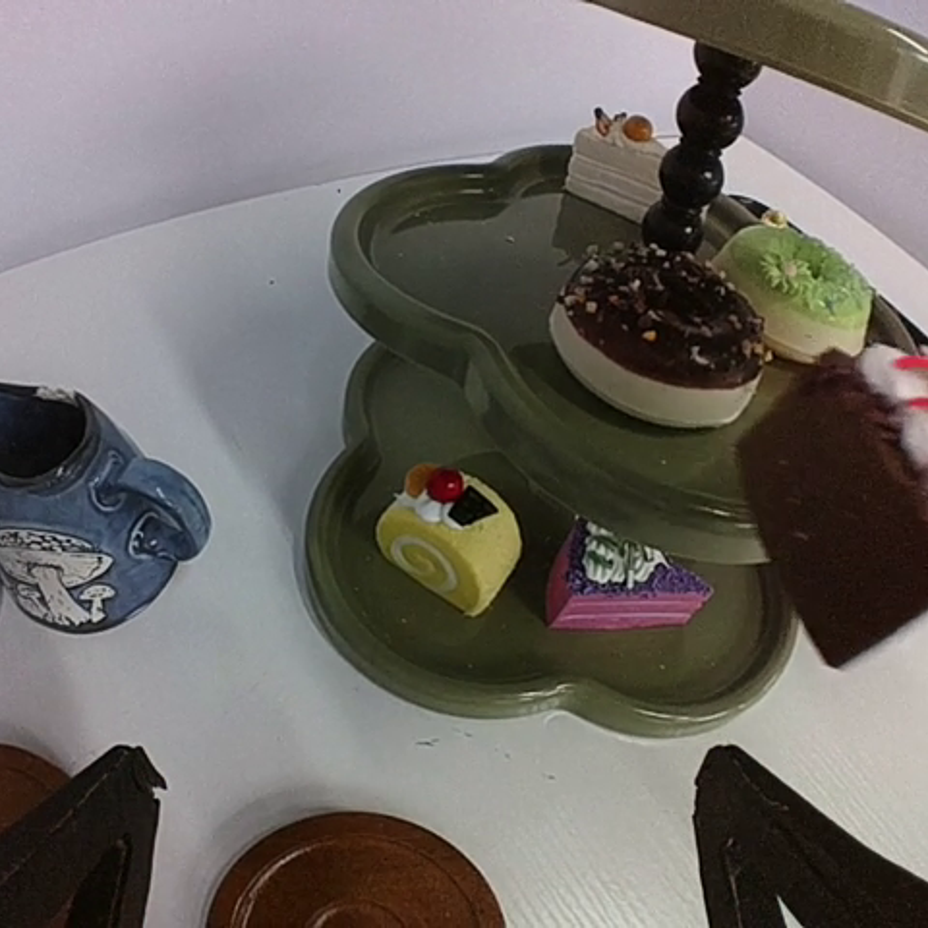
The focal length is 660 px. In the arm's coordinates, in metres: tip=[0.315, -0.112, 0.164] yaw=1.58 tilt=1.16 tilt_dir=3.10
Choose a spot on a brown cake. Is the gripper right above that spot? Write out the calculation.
Brown cake: pixel (876, 484)
Where the gripper would land: (382, 873)
Gap right in the image: about 0.066 m
Gap up in the image: about 0.033 m
Image right, in the arm's axes = (cos(yaw), sin(yaw)) = (cos(1.58), sin(1.58)) = (-0.009, 1.000)
Image up, in the arm's axes = (-sin(yaw), cos(yaw)) = (-1.000, -0.009)
Move = gap right * image right + gap up * image up = 0.066 * (-0.009, 1.000) + 0.033 * (-1.000, -0.009) = (-0.034, 0.066) m
New position = tip + move = (0.315, -0.112) + (-0.034, 0.066) = (0.281, -0.046) m
Length of the move = sqrt((-0.034)^2 + 0.066^2) = 0.074 m
Lined up (within 0.02 m)? 0.074 >= 0.02, so no
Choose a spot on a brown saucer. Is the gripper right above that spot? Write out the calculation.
Brown saucer: pixel (343, 869)
Where the gripper would land: (382, 873)
Gap right in the image: about -0.015 m
Gap up in the image: about 0.001 m
Image right, in the arm's axes = (cos(yaw), sin(yaw)) = (cos(1.58), sin(1.58)) = (-0.009, 1.000)
Image up, in the arm's axes = (-sin(yaw), cos(yaw)) = (-1.000, -0.009)
Move = gap right * image right + gap up * image up = -0.015 * (-0.009, 1.000) + 0.001 * (-1.000, -0.009) = (-0.001, -0.015) m
New position = tip + move = (0.315, -0.112) + (-0.001, -0.015) = (0.314, -0.127) m
Length of the move = sqrt((-0.001)^2 + (-0.015)^2) = 0.015 m
Lined up (within 0.02 m)? 0.015 < 0.02, so yes
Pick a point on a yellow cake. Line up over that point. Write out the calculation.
Yellow cake: pixel (451, 532)
Where the gripper would land: (382, 873)
Gap right in the image: about 0.020 m
Gap up in the image: about 0.127 m
Image right, in the arm's axes = (cos(yaw), sin(yaw)) = (cos(1.58), sin(1.58)) = (-0.009, 1.000)
Image up, in the arm's axes = (-sin(yaw), cos(yaw)) = (-1.000, -0.009)
Move = gap right * image right + gap up * image up = 0.020 * (-0.009, 1.000) + 0.127 * (-1.000, -0.009) = (-0.127, 0.019) m
New position = tip + move = (0.315, -0.112) + (-0.127, 0.019) = (0.188, -0.093) m
Length of the move = sqrt((-0.127)^2 + 0.019^2) = 0.128 m
Lined up already (within 0.02 m)? 0.128 >= 0.02, so no
